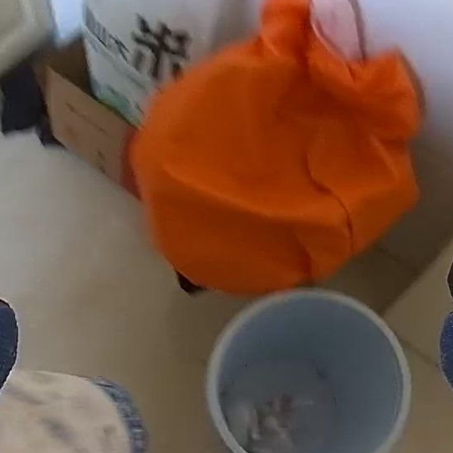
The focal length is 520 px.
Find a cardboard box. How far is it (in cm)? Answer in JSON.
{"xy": [91, 129], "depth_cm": 87.9}
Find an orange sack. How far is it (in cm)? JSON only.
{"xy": [272, 167], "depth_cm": 60.4}
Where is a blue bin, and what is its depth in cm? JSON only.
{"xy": [318, 348], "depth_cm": 69.7}
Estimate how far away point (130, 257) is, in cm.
89.4
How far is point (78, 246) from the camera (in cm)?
89.7
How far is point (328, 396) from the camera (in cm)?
70.8
